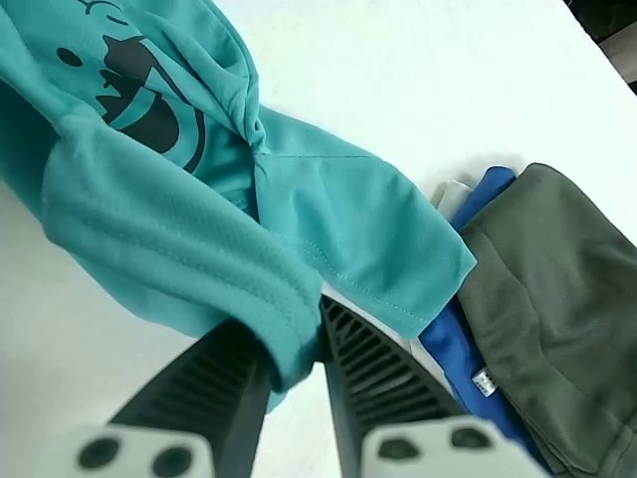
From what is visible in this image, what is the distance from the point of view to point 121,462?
0.068m

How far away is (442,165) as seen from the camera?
0.995 ft

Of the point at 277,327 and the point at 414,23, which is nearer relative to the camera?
the point at 277,327

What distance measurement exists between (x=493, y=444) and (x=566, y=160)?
0.338m

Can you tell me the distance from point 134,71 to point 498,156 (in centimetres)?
24.4

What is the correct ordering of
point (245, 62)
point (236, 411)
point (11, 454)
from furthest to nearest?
point (245, 62) > point (11, 454) > point (236, 411)

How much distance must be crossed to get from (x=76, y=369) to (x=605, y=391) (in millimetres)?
277

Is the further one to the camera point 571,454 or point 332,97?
point 332,97

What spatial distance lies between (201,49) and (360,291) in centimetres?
14.1

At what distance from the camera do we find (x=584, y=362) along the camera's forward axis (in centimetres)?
26.0

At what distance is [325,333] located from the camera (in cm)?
11.7

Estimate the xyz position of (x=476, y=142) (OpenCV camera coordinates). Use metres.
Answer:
(0.106, -0.068, 0.319)

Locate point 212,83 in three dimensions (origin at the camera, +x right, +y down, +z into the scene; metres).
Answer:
(-0.055, -0.075, 0.216)

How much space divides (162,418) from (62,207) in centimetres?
6.7

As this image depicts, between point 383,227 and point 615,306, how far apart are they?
0.166 meters

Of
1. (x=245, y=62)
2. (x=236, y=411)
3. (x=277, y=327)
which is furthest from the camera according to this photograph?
(x=245, y=62)

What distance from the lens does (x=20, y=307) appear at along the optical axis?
194 millimetres

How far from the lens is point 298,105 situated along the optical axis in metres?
0.265

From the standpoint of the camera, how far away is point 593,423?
0.242 metres

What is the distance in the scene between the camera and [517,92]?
0.344m

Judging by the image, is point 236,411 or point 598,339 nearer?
point 236,411

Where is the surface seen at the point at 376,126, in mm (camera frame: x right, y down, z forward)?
(31, -72, 286)

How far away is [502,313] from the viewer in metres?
0.237
